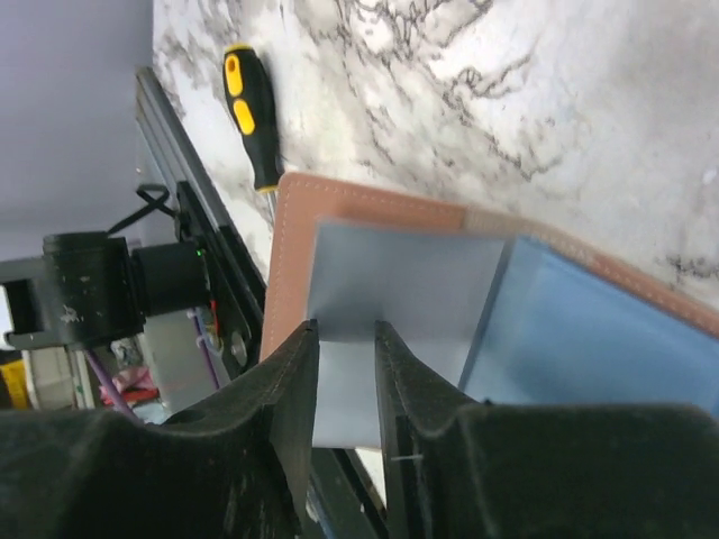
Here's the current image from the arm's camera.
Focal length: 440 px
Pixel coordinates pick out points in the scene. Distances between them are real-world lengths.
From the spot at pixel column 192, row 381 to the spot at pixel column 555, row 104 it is 0.56 m.
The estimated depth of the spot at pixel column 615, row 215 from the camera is 0.12 m.
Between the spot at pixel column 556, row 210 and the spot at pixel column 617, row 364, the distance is 0.05 m.
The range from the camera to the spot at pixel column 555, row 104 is 0.13 m.
